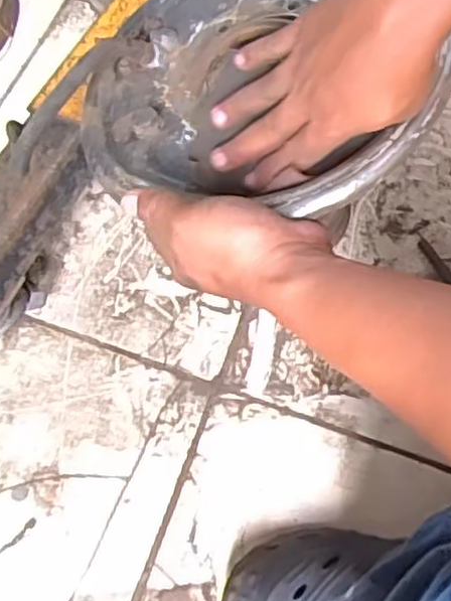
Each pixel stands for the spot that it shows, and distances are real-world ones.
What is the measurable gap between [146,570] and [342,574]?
0.193 m

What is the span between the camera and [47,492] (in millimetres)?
701

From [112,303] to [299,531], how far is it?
0.294 metres

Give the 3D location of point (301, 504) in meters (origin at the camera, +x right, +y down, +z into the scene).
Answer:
(0.079, 0.180, 0.650)

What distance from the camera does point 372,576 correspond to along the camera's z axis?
483 millimetres

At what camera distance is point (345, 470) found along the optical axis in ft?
2.107

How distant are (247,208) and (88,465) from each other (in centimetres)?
43.3

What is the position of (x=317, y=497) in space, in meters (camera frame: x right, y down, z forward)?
(0.094, 0.174, 0.646)

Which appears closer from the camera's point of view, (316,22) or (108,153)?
(316,22)

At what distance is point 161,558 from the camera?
668 mm

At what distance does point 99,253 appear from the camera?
2.424ft

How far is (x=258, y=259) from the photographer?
32.8 centimetres

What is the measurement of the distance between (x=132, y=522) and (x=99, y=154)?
38.2cm

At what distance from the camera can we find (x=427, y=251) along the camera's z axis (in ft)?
2.134

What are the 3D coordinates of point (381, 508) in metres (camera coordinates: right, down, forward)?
(0.150, 0.182, 0.625)

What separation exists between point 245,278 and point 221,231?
2.8 centimetres

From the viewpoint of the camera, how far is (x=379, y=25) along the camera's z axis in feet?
0.897

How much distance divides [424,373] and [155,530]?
18.45 inches

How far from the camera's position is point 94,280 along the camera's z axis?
0.735m
